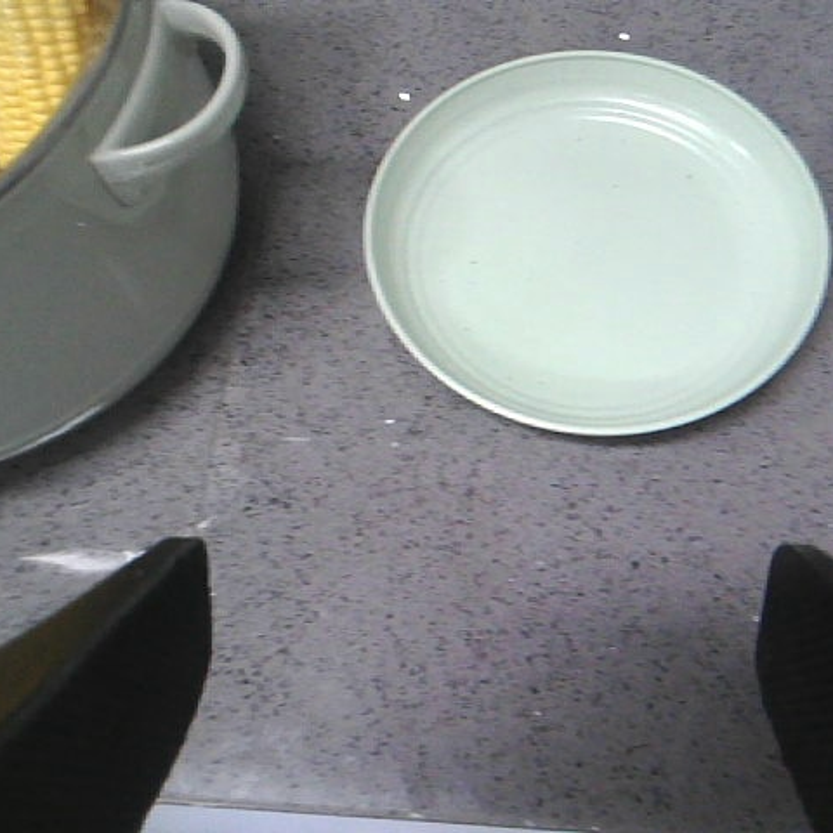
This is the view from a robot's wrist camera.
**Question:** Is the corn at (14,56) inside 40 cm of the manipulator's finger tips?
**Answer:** yes

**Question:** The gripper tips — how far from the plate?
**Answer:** 29.2 cm

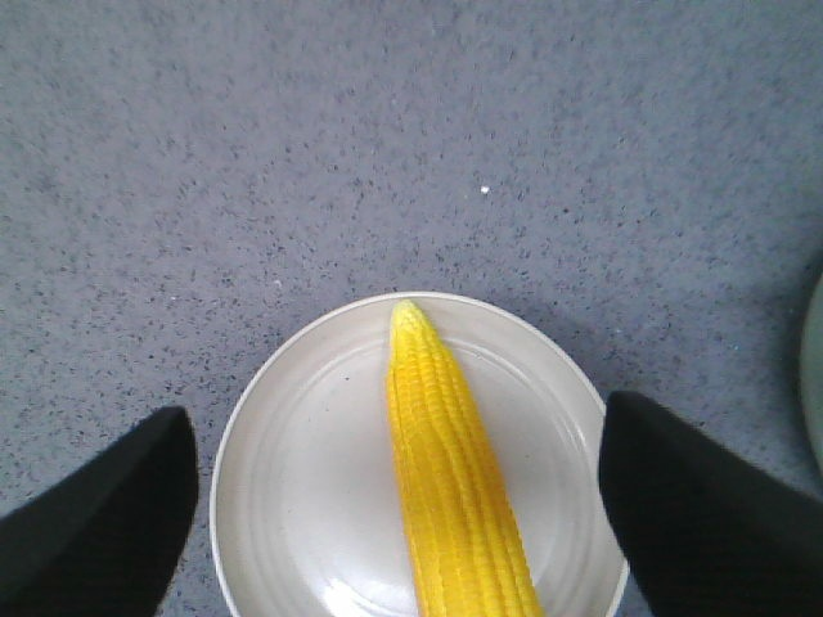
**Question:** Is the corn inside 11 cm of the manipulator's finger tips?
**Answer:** no

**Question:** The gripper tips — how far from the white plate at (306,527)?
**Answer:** 21.6 cm

